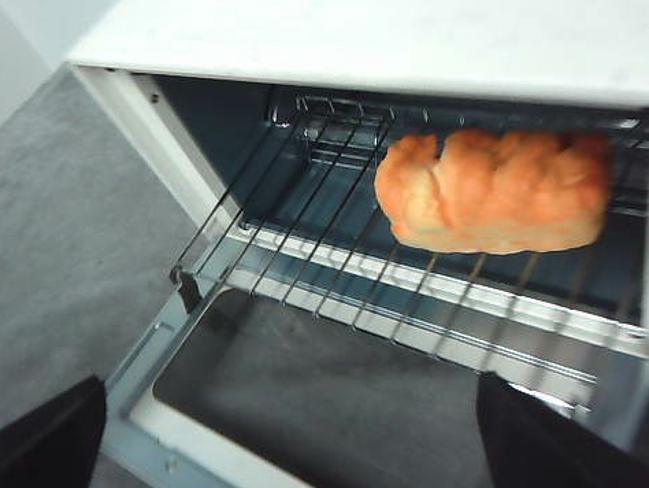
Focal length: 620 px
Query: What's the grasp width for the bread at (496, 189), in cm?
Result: 6 cm, roughly.
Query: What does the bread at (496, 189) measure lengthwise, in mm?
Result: Around 107 mm long.
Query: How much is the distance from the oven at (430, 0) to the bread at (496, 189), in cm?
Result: About 9 cm, straight-line.
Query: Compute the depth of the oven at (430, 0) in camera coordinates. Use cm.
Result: About 23 cm from the camera.
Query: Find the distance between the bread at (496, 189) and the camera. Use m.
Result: Approximately 0.27 m.
